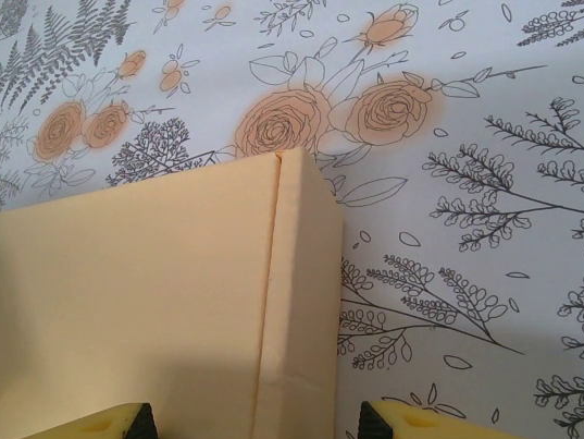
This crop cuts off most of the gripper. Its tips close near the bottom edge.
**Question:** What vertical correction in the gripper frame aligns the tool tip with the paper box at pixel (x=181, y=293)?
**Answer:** up: 0.021 m

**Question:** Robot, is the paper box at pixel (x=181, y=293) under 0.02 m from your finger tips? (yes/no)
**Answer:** no

